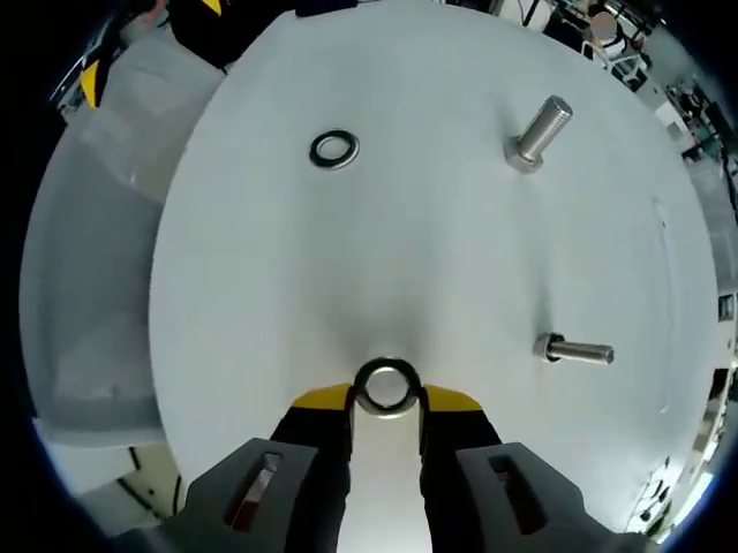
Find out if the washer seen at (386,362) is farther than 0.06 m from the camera yes
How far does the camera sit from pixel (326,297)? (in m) 0.138 m.
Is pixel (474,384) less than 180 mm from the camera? yes
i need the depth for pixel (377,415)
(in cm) 11.8 cm from the camera.
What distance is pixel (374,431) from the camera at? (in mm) About 126 mm.
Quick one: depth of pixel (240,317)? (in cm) Approximately 13.7 cm.
